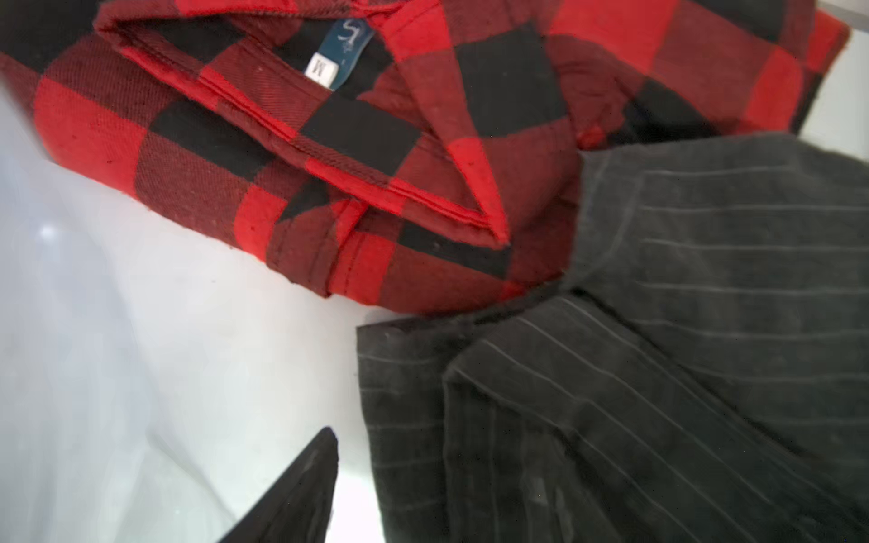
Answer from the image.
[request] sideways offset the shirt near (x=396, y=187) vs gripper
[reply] left: 1.4cm
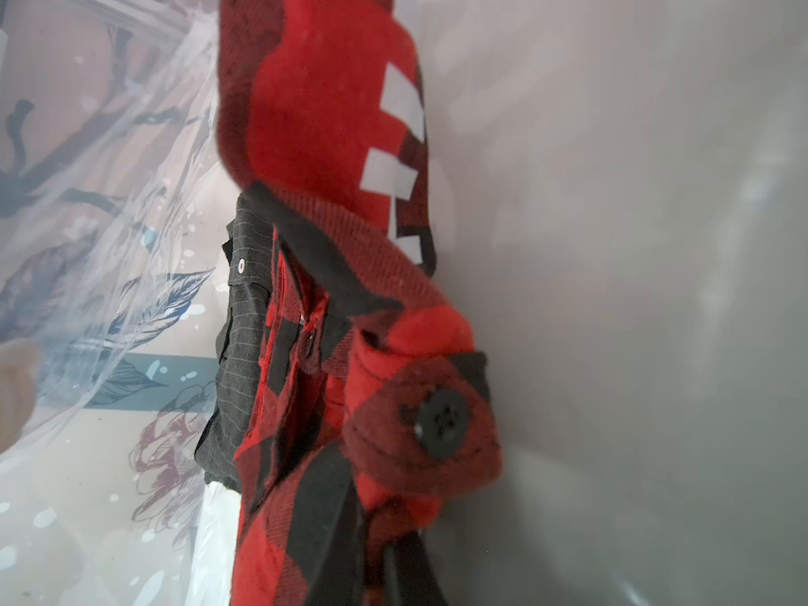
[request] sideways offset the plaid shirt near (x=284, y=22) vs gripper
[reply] left: 1.6cm
